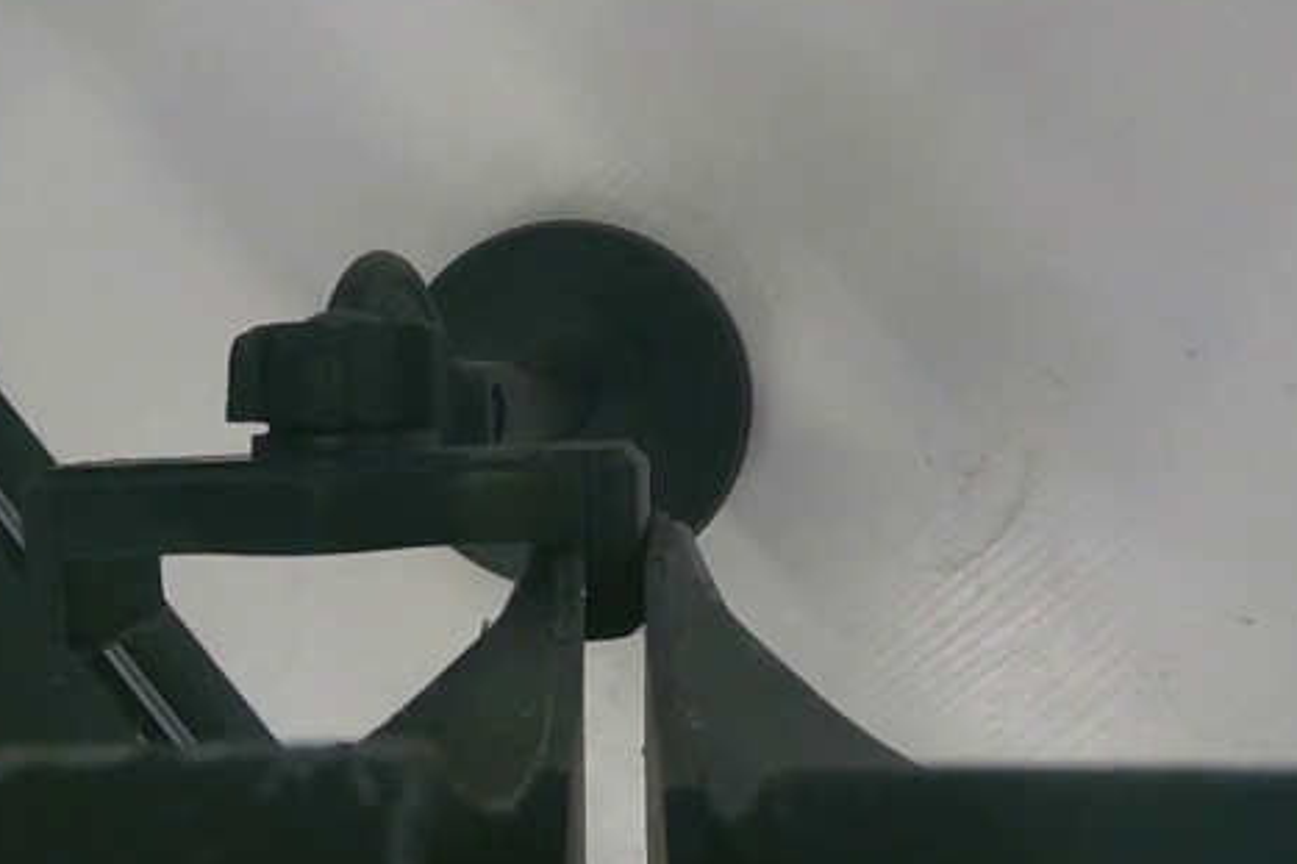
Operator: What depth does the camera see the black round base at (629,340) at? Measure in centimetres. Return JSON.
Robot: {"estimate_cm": 33}
